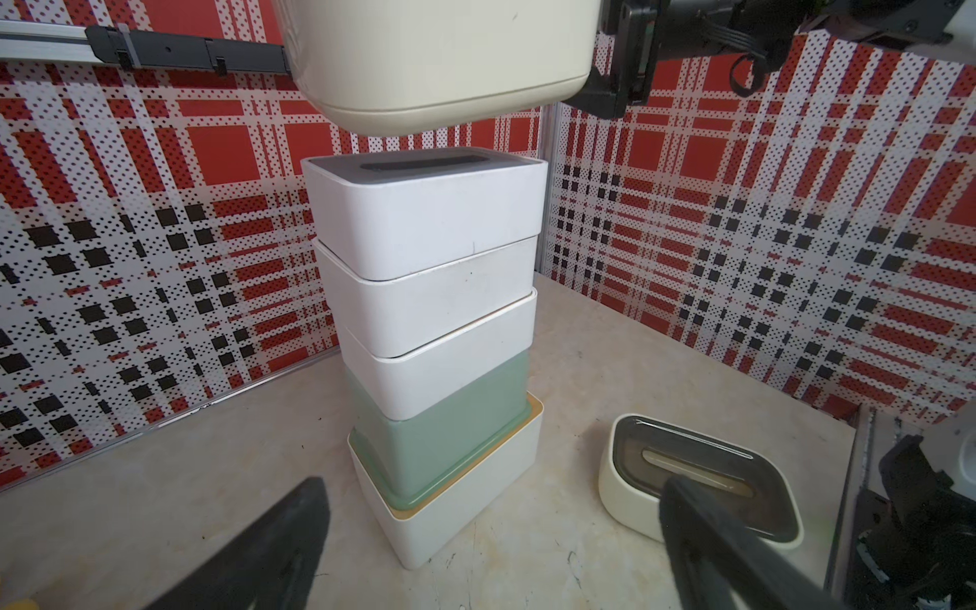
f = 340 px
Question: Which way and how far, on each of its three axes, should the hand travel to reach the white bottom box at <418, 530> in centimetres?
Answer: Should be 7.3 cm to the left, 25.2 cm down and 14.4 cm forward.

